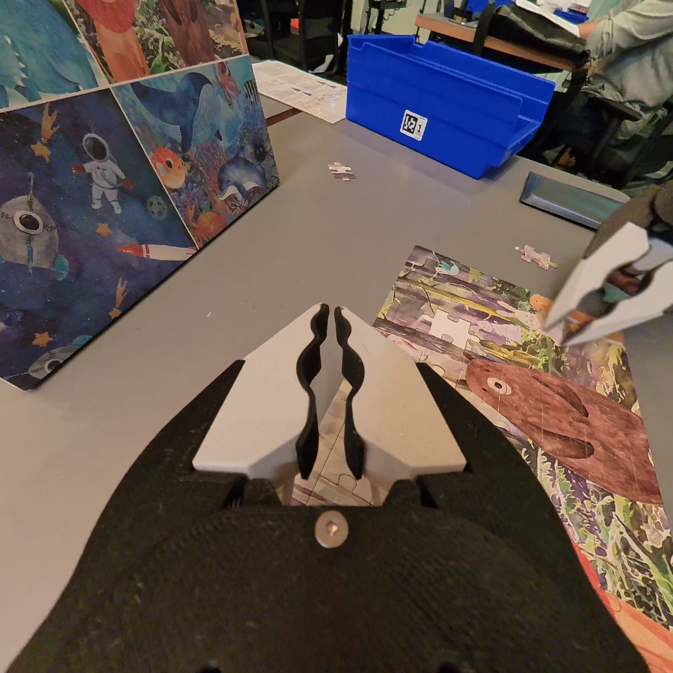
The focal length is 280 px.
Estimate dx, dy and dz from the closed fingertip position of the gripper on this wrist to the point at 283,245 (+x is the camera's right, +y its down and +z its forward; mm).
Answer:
(-52, -74, 122)

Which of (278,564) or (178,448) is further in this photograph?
(178,448)

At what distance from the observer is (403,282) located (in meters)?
0.27

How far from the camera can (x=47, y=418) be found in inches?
6.15

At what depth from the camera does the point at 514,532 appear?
2.09 inches

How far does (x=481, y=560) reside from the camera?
4.6cm

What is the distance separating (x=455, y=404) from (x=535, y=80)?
66.5 centimetres

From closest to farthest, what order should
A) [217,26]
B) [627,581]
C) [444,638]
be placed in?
[444,638]
[627,581]
[217,26]

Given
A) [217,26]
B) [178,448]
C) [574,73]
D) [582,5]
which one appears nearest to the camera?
[178,448]

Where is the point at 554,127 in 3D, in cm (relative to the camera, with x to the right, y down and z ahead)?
(105.7, -101.2, 137.0)

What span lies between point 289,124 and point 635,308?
1.649ft

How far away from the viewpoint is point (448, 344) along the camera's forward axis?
0.23 meters

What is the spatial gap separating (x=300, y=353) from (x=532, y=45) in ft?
5.65

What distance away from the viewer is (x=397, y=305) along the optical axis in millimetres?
251

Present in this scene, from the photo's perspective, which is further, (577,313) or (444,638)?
(577,313)

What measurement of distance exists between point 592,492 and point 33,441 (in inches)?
12.83

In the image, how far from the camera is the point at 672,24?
1060 mm

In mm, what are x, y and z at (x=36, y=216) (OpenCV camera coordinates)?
(-159, -64, 150)

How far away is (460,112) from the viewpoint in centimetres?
39.8

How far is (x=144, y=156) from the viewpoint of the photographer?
194 millimetres

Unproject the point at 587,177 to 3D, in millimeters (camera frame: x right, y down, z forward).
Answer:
(1340, -850, 1506)

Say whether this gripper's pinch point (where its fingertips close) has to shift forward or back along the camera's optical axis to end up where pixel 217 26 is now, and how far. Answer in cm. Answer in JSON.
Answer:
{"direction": "forward", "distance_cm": 7.1}

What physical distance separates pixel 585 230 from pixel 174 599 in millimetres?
543

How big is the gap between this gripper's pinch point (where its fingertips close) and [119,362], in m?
0.15

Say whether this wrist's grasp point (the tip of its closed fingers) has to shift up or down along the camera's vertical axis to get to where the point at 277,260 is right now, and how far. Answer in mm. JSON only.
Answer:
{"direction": "up", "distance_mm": 55}
